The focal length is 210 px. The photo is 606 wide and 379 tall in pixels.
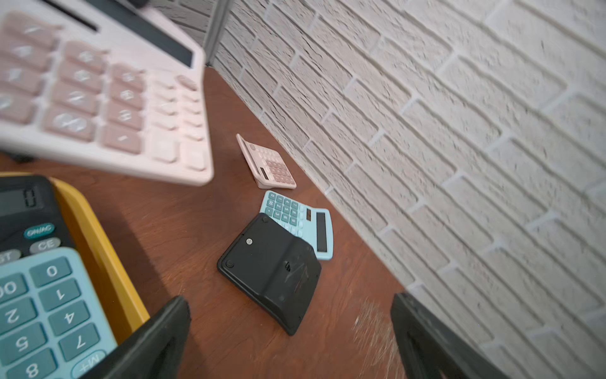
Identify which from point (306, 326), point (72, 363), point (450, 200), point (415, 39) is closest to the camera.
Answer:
point (72, 363)

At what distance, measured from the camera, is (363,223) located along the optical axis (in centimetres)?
60.3

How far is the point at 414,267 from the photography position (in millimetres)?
568

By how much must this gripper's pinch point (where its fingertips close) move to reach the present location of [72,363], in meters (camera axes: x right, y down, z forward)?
(-0.144, 0.057, 0.043)

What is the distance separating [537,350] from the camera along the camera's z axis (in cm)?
44.1

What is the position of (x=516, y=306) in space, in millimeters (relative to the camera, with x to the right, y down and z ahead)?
(493, 247, 466)

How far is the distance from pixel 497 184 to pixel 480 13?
1.026 feet

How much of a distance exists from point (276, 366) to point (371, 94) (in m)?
0.534

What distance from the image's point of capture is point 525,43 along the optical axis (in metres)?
0.374

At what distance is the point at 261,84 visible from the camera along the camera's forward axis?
678 millimetres

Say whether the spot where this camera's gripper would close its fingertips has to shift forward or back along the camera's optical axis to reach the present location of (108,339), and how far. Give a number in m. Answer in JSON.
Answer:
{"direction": "forward", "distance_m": 0.059}

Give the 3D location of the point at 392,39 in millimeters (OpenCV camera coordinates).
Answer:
(223, -306, 474)

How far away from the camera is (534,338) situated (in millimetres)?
442

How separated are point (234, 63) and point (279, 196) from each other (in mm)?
520

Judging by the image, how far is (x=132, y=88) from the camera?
0.125 m

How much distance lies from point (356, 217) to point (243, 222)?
1.167 ft

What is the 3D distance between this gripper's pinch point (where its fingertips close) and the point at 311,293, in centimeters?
27.2

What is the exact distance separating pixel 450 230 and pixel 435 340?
556mm

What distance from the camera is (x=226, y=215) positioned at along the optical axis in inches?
14.37

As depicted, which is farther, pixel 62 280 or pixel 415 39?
pixel 415 39

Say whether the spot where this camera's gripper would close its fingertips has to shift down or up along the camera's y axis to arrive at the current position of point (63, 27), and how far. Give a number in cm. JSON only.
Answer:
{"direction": "up", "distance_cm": 12.9}

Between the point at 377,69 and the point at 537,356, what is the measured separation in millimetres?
664

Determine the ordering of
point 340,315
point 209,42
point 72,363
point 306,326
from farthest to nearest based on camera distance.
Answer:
point 209,42 > point 340,315 > point 306,326 > point 72,363

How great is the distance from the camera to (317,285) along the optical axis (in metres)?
0.380

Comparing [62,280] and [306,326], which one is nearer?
[62,280]

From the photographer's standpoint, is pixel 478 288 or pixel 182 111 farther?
pixel 478 288

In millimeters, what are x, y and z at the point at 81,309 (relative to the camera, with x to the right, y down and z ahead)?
(-152, 83, 154)
